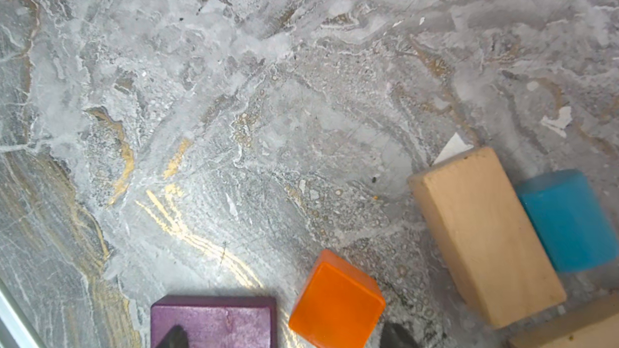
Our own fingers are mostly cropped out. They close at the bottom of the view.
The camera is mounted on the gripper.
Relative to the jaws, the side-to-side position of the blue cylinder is 10.5 centimeters to the right.
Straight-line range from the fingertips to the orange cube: 4.4 centimeters.
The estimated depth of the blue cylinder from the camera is 12.7 centimeters.
